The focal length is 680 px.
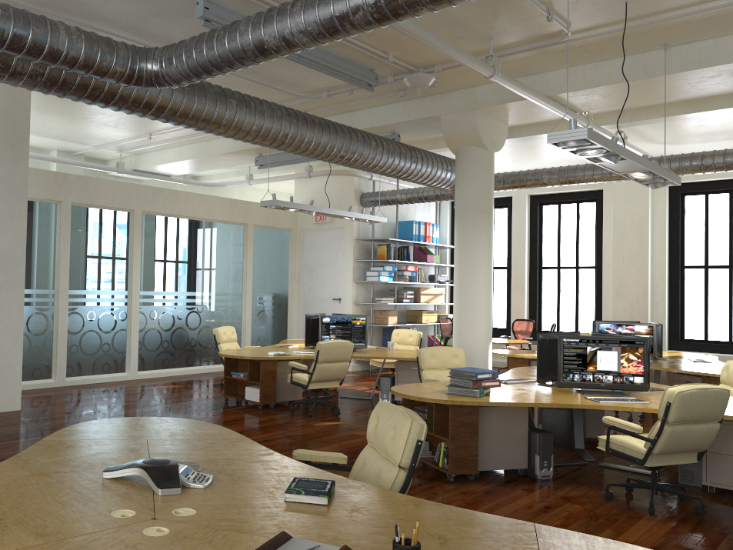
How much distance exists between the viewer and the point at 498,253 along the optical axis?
22.7 meters

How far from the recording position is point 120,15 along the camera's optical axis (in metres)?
6.62

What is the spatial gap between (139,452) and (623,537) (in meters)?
3.48

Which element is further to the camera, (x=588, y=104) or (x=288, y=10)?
(x=588, y=104)

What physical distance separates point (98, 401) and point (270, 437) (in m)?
3.13

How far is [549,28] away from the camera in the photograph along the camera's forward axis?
24.8ft

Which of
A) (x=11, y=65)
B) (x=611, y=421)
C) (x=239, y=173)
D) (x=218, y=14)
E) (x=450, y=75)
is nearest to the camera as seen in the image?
(x=11, y=65)

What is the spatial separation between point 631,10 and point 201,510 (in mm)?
6482

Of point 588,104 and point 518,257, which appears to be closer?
point 588,104

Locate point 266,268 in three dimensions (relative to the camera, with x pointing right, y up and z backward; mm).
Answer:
(-2148, 132, -14648)

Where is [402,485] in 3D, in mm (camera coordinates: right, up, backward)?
(179, -1101, -3696)

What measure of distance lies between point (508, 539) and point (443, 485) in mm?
3554

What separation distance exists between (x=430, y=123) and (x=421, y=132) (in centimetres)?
59

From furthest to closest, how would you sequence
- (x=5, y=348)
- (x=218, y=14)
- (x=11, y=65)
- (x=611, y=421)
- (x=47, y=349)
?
(x=47, y=349)
(x=5, y=348)
(x=218, y=14)
(x=611, y=421)
(x=11, y=65)

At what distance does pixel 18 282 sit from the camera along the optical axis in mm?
8258

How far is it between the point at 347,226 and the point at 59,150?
621 centimetres

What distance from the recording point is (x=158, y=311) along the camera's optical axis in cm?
1218

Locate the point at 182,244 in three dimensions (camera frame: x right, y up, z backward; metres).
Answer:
(-3.48, 0.59, -12.66)

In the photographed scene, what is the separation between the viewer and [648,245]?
1482 cm

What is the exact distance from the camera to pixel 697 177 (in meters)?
14.6

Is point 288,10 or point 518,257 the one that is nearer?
point 288,10

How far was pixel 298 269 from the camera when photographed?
50.2ft

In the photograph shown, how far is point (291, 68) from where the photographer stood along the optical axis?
27.9ft
